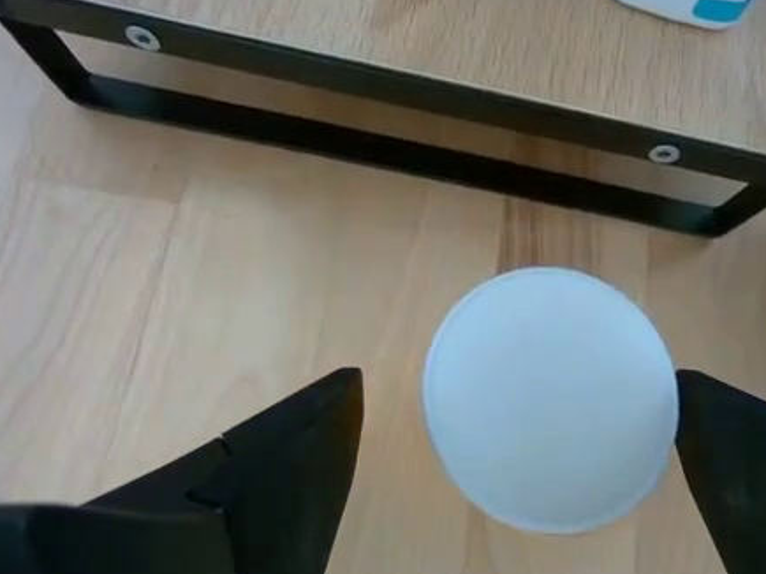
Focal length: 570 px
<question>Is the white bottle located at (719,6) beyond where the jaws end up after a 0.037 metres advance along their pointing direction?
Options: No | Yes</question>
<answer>Yes</answer>
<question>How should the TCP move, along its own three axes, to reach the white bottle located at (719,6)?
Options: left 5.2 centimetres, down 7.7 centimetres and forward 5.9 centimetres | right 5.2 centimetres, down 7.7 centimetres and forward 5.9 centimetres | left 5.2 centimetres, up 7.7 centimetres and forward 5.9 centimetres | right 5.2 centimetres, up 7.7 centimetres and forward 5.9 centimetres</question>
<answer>right 5.2 centimetres, up 7.7 centimetres and forward 5.9 centimetres</answer>
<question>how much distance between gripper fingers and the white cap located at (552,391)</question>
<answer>1.2 centimetres</answer>
